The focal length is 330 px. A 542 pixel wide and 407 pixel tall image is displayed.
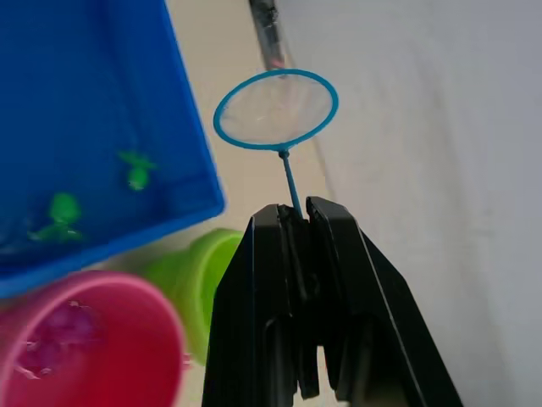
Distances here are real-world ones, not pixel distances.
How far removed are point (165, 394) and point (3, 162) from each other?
0.190 metres

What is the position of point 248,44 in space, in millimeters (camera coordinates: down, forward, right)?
(-261, 551, -38)

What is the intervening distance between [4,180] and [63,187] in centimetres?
3.6

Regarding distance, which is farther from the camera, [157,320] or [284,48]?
[284,48]

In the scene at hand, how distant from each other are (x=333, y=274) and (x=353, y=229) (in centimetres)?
1.3

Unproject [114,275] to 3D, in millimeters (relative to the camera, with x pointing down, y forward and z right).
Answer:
(43, 189, -90)

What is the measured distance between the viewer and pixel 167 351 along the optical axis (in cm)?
21.9

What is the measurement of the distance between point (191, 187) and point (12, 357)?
172 millimetres

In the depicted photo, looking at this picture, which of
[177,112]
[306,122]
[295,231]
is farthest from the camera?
[177,112]

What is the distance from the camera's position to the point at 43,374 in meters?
0.210

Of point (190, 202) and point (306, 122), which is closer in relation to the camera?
point (306, 122)

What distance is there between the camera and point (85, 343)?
22.8 centimetres

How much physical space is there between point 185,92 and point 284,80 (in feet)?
0.359

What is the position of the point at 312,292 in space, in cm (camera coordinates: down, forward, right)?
(1.8, 6.4, 0.8)

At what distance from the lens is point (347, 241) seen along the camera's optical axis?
2.65 inches

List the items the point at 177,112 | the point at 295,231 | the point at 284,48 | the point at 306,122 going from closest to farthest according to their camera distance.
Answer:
1. the point at 295,231
2. the point at 306,122
3. the point at 177,112
4. the point at 284,48

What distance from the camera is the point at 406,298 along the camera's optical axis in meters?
0.060

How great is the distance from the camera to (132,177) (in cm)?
29.2

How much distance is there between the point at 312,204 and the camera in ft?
0.275

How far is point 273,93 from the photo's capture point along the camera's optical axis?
0.195 metres

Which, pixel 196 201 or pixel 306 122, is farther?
pixel 196 201

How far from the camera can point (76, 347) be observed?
8.82 inches

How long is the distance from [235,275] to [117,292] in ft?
0.570
